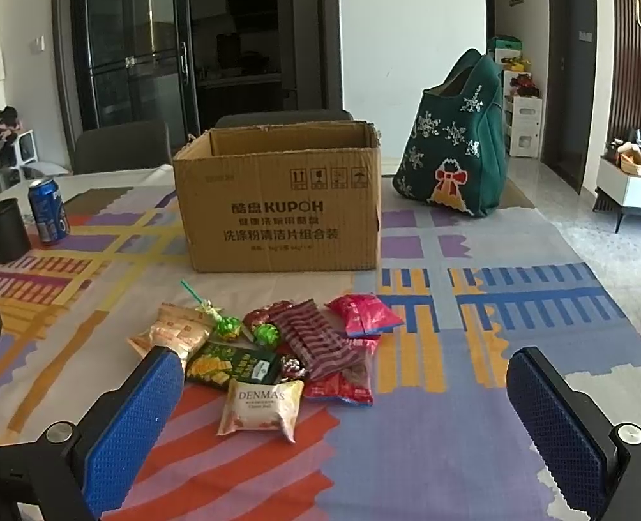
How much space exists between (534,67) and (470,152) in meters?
3.62

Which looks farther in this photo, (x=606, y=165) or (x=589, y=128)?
(x=589, y=128)

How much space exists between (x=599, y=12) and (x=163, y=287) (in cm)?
296.6

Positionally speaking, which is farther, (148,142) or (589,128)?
(589,128)

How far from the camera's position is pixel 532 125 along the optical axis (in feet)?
10.42

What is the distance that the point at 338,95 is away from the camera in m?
1.53

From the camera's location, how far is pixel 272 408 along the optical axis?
268 mm

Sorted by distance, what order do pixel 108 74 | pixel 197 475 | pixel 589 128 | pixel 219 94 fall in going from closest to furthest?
pixel 197 475, pixel 108 74, pixel 589 128, pixel 219 94

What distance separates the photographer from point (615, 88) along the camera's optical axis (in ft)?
6.01

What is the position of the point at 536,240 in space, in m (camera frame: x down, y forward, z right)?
(-0.025, 0.499, 0.306)

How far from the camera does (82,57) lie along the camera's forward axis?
1.66 metres

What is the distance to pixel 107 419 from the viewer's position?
73 millimetres

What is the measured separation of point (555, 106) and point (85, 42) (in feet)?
12.25

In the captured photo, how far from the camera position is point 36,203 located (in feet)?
1.81

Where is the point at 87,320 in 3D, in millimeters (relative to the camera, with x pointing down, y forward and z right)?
(75, 404, -276)

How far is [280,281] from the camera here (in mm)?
463

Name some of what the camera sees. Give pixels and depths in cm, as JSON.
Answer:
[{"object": "green cracker box", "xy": [232, 363], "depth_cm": 33.1}, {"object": "pink packet", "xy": [366, 312], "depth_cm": 35.8}, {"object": "green festive bag", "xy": [458, 139], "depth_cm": 53.4}, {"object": "striped maroon packet", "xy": [318, 338], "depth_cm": 33.4}, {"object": "open cardboard box", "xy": [283, 200], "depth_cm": 42.3}]

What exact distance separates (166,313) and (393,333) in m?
0.22
